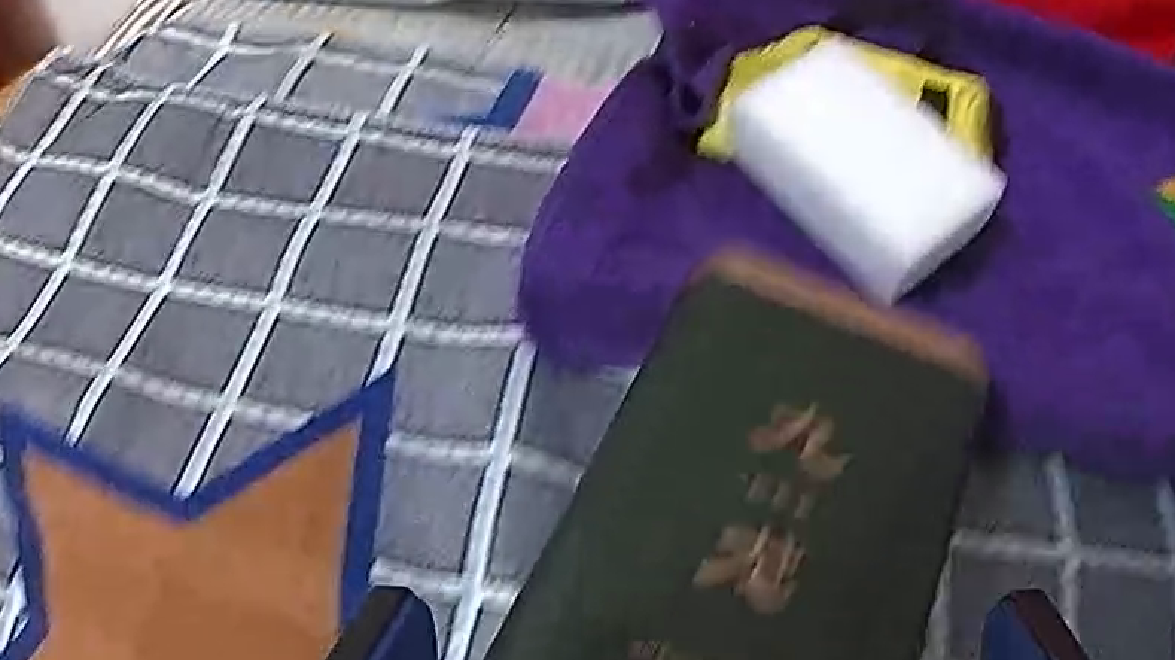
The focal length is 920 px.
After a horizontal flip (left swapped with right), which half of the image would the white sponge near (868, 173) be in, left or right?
Left.
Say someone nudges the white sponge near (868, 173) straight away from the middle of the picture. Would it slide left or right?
Right.
